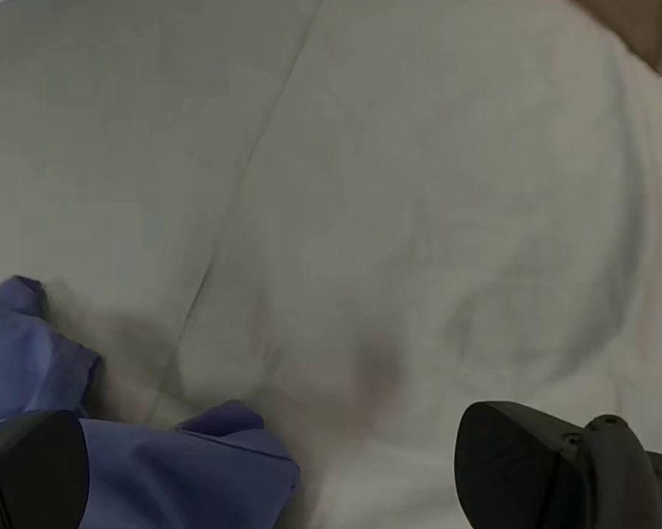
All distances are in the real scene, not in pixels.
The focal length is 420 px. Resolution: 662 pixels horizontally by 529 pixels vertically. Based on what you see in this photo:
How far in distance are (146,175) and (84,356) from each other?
13.6 centimetres

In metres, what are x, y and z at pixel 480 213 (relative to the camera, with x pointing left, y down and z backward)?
(-0.088, -0.028, -0.235)

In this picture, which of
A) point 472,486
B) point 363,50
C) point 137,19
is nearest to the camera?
point 472,486

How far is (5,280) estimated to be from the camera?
0.682 feet

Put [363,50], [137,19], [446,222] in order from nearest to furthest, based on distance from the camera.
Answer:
[446,222]
[363,50]
[137,19]

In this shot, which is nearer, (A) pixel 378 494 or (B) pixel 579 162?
(A) pixel 378 494

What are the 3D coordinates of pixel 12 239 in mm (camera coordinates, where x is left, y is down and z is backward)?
(220, -12, -234)

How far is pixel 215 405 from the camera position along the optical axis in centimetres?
18.0

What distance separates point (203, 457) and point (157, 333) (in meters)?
0.078

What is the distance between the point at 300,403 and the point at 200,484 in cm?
5.8

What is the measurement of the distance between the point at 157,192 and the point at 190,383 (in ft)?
0.434

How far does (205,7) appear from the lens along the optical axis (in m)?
0.417

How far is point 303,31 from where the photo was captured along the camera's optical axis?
1.190 ft

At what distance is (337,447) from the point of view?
17.0cm

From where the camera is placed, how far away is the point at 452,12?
38.3cm

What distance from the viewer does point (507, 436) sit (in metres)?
0.089

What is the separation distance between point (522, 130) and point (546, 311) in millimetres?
144

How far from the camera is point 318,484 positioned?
0.531ft

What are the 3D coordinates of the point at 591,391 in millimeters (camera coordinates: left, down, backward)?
(-128, 64, -176)

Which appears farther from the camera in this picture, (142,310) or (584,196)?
(584,196)

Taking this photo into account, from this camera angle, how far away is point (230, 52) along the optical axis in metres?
0.347

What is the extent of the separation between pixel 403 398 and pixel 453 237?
9.4 cm

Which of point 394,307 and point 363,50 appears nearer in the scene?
point 394,307
